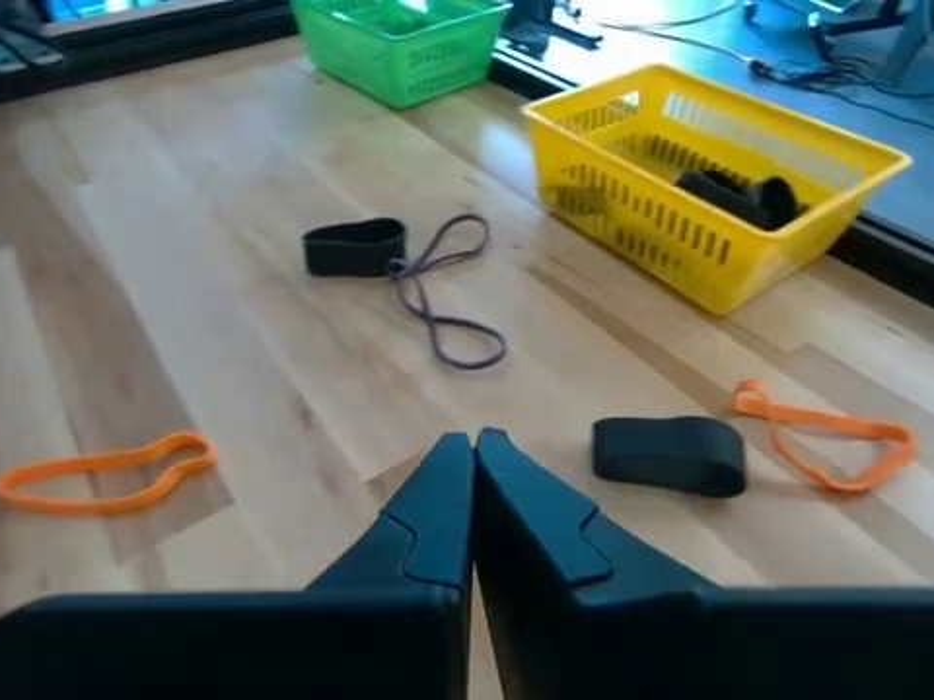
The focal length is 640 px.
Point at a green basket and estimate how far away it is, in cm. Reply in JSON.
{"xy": [407, 49], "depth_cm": 43.2}
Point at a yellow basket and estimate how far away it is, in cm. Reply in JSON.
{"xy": [652, 125], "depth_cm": 38.9}
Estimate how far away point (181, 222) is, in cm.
36.7
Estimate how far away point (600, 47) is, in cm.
280.6
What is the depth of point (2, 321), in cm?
30.7
